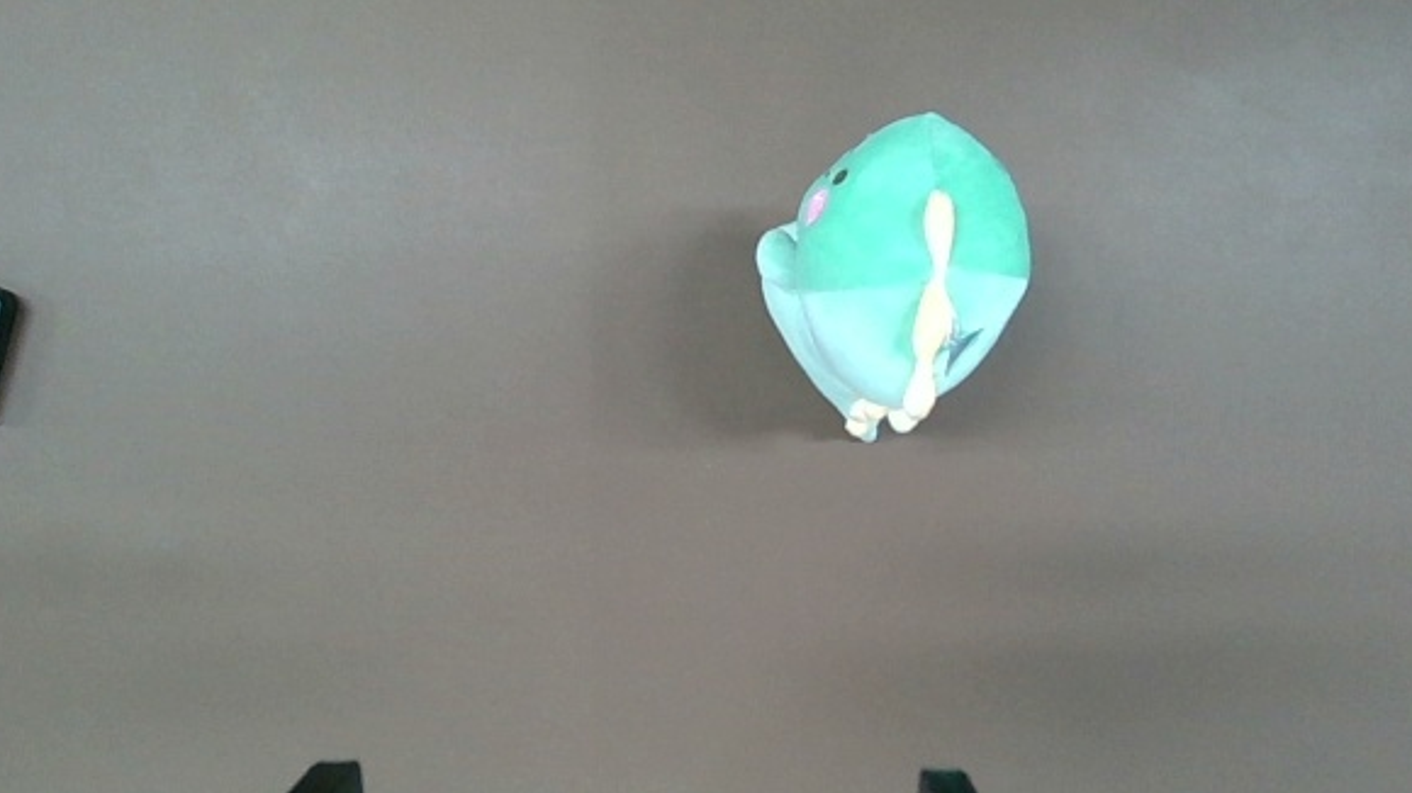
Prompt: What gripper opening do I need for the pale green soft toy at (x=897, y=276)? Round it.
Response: About 11 cm.

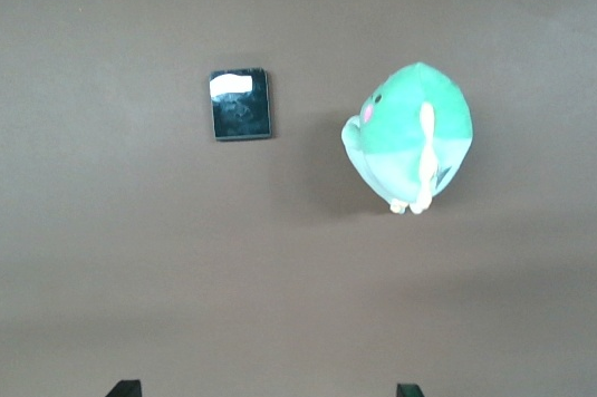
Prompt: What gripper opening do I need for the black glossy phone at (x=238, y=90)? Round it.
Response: About 7 cm.

